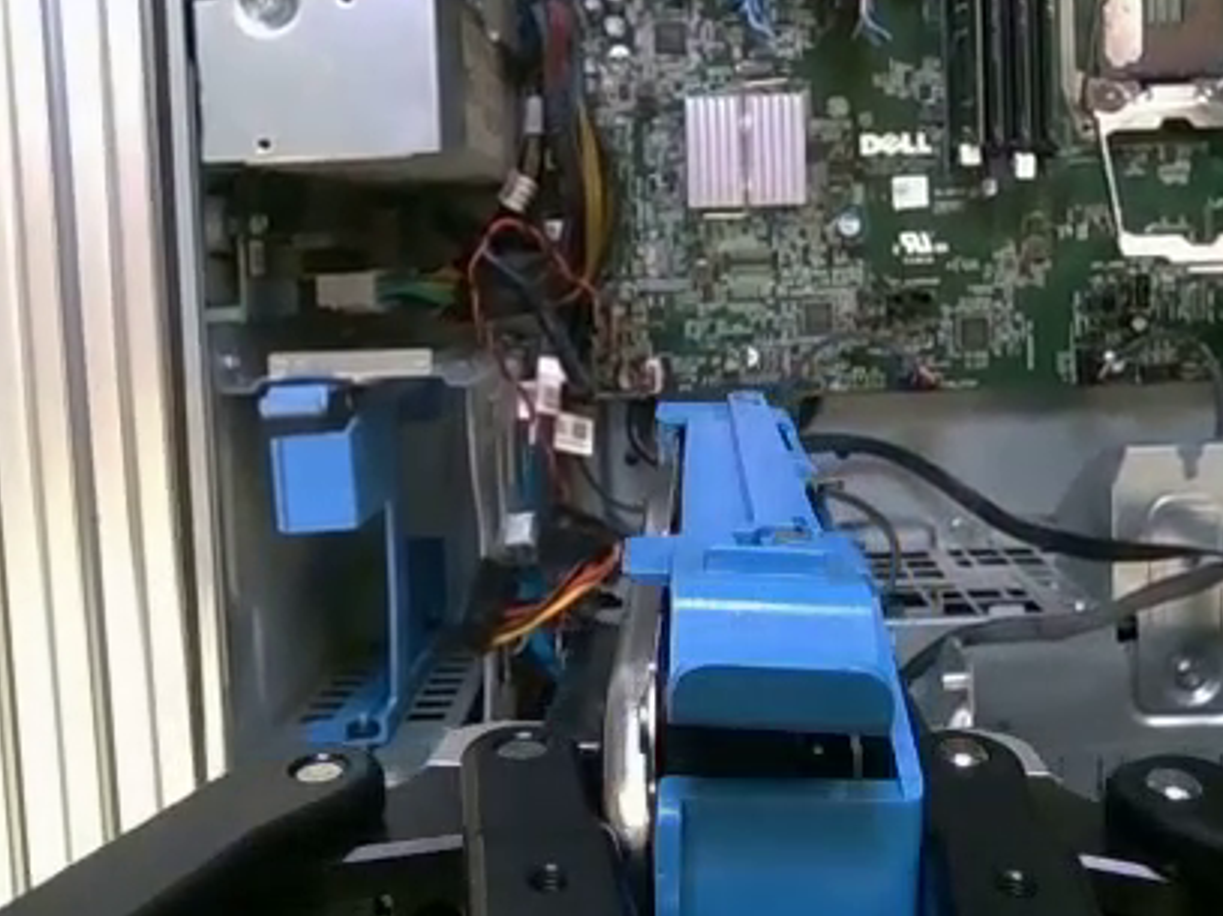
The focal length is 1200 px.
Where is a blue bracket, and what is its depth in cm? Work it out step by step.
Pixel: (782, 869)
Edge pixels: (667, 698), (900, 679)
Size in pixels = √((900 − 667)² + (698 − 679)²) = 234 px
Actual size ≈ 2.0 cm
Distance = focal length × actual size / size in pixels = 1200 × 2.0 / 234 = 10.3 cm
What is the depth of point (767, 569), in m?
0.120
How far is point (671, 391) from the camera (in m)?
0.454
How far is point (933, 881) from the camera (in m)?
0.096
